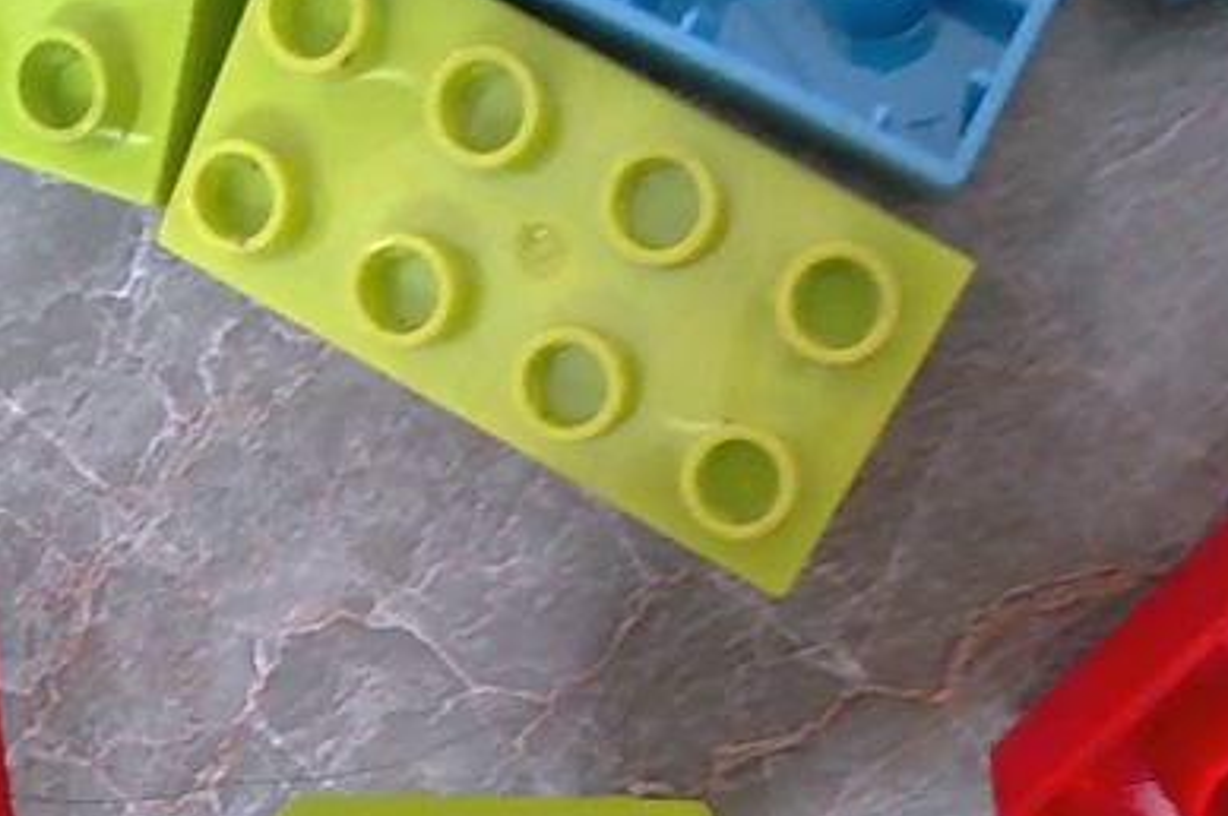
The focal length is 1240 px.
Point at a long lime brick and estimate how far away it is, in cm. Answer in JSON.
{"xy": [441, 185], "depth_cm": 10.3}
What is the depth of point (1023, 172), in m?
0.113
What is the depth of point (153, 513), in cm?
13.5
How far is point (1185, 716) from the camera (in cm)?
10.4
